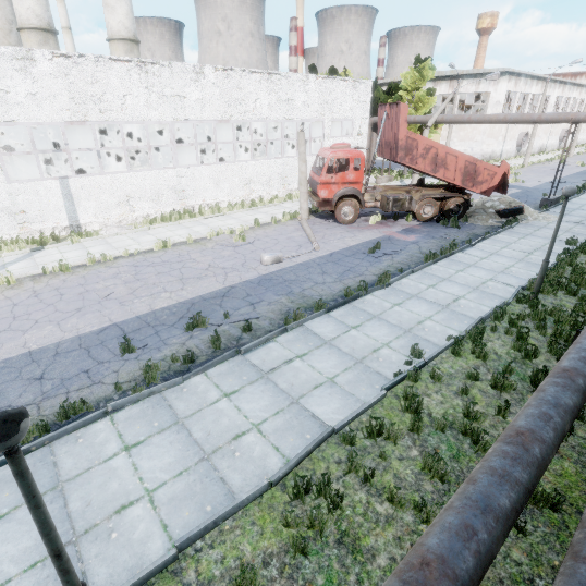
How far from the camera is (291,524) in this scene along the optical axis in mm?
4927

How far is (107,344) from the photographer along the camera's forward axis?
868cm

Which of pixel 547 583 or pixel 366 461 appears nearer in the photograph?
pixel 547 583

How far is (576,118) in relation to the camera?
65.1 ft

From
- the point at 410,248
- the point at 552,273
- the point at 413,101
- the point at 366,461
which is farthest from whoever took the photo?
the point at 413,101

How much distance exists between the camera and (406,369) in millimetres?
8075

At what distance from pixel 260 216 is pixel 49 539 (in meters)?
18.7

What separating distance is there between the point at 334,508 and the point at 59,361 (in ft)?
22.7

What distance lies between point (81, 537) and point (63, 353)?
485cm

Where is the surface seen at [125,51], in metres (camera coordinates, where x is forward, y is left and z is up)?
(30.81, 15.67, 22.64)

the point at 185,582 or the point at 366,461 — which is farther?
the point at 366,461

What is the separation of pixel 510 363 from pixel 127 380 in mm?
8295

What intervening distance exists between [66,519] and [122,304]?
261 inches

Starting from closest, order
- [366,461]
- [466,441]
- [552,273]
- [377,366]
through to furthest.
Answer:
[366,461]
[466,441]
[377,366]
[552,273]

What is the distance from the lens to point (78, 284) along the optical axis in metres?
11.8

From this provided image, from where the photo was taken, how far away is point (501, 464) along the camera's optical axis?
14.8ft

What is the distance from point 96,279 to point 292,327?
769cm

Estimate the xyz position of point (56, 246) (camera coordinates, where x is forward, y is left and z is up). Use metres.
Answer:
(15.18, 10.75, 2.12)

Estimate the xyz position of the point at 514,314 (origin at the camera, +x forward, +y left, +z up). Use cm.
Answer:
(956, -583, -53)

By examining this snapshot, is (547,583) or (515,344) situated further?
(515,344)

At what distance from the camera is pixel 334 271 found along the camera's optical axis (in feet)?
42.7

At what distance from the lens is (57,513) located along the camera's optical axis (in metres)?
5.02

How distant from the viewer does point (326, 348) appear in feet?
28.7
